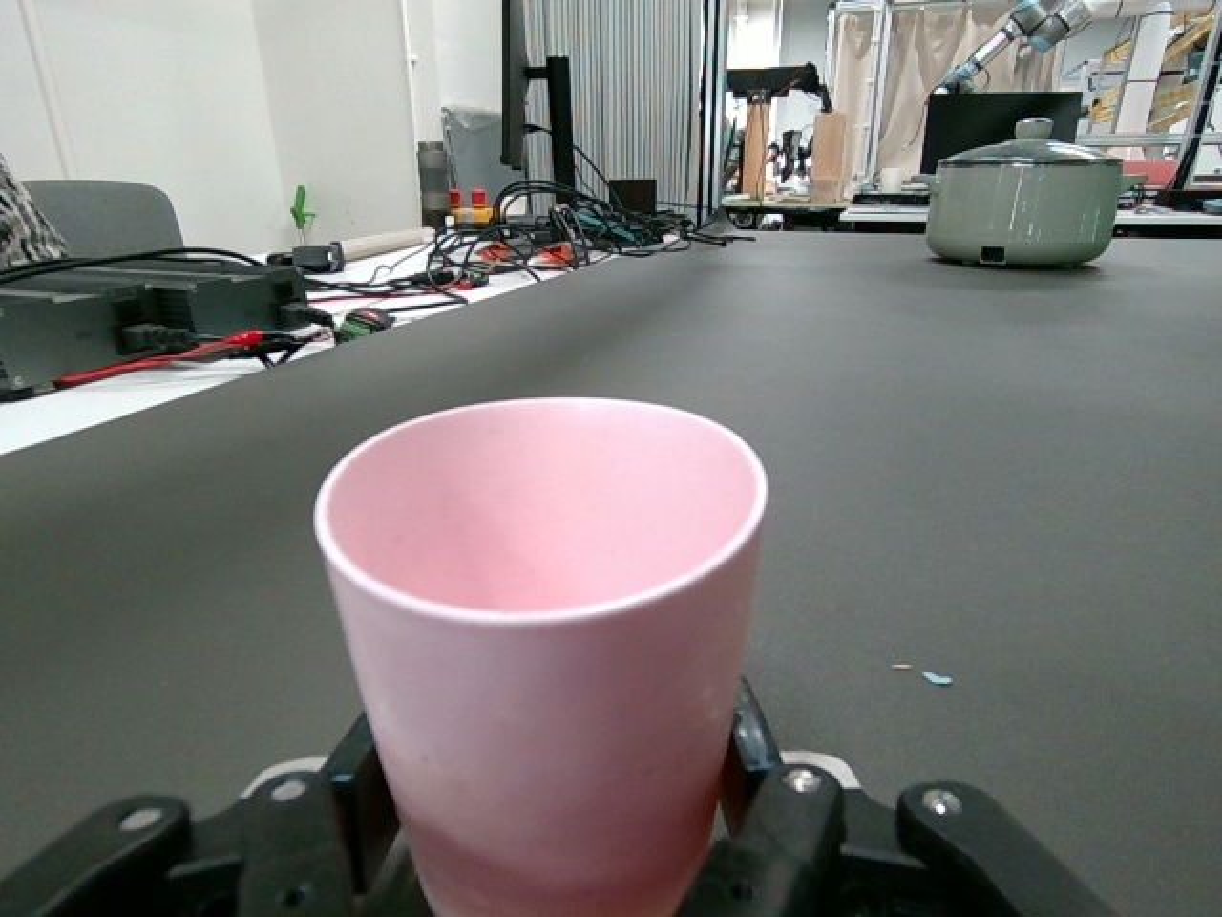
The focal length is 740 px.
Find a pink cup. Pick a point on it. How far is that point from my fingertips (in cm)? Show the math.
Where the fingertips would meet: at (571, 745), depth ≈ 16.4 cm
Pink cup: at (541, 562), depth ≈ 15.2 cm
Ahead = object depth - fingertip depth = 15.2 - 16.4 = -1.2 cm
Right of the fingertips ≈ -0.5 cm
Down from the fingertips ≈ -4.2 cm
Distance = sqrt(ahead^2 + right^2 + down^2) = sqrt((-1.2)^2 + (-0.5)^2 + (-4.2)^2) = 4.4 cm
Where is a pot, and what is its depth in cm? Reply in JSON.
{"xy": [1028, 199], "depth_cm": 96.0}
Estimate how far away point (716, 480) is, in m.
0.13
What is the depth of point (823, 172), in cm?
289.5
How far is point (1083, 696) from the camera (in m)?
0.19
